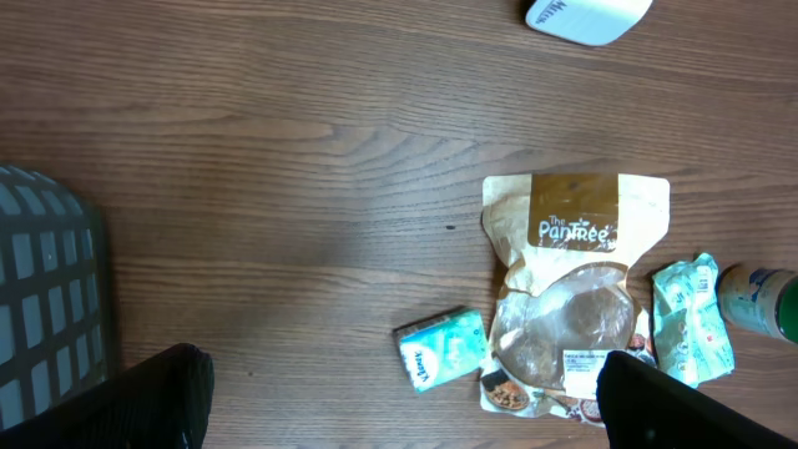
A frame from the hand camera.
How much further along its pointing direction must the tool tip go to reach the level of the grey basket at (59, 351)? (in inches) Around 4.1 in to go.
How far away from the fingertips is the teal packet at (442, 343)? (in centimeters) About 26.4 cm.
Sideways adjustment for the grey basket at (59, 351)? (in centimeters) Just about 19.8 cm to the left.
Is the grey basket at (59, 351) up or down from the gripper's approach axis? For pointing at the grey basket at (59, 351), the required vertical shift in the gripper frame is down.
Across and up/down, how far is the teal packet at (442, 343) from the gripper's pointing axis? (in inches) It's 1.4 in to the right and 6.8 in down.
